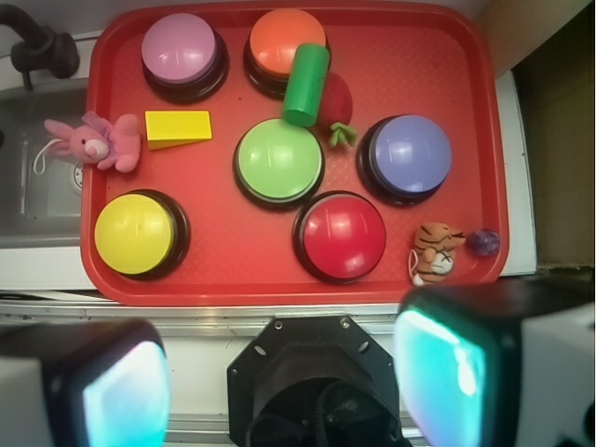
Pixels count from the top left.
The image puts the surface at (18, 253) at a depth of 29.3 cm.
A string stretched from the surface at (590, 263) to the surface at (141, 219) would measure 40.9 cm.
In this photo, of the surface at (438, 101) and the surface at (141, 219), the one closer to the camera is the surface at (141, 219).
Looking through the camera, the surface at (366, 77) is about 30.7 cm away.
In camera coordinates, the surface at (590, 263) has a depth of 25.3 cm.
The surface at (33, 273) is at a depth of 29.2 cm.
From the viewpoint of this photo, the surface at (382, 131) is 27.0 cm away.
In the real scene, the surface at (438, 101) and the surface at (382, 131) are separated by 9.2 cm, point to point.
